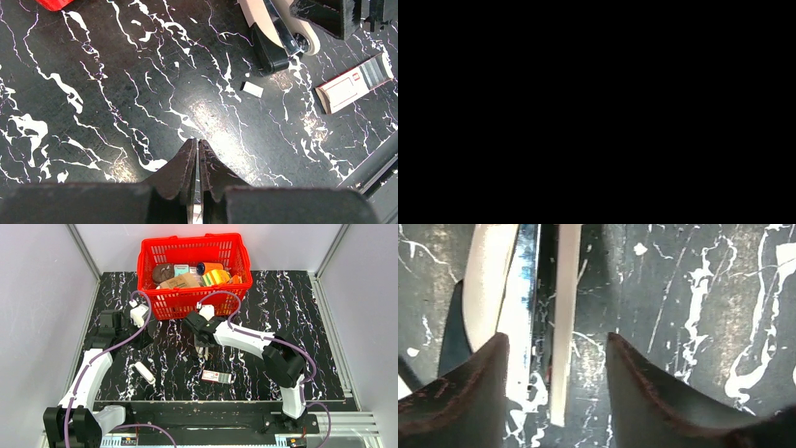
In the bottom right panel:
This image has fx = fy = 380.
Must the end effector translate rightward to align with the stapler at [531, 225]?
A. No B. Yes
A.
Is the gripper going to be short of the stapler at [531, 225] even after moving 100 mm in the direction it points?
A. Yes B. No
B.
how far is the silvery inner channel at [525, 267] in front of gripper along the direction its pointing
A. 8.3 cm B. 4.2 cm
B.
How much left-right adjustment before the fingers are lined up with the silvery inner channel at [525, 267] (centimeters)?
Left: 1.6 cm.
